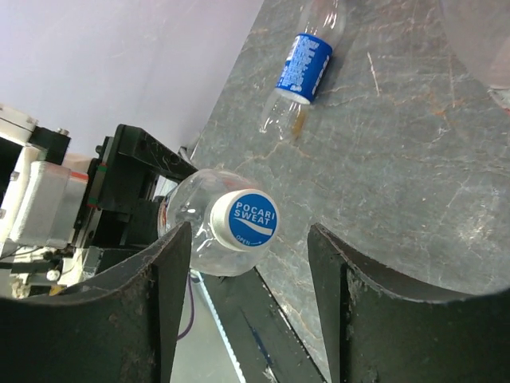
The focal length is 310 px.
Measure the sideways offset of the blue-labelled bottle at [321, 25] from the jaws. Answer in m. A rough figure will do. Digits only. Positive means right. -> +0.10
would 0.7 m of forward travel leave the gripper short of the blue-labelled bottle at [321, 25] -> No.
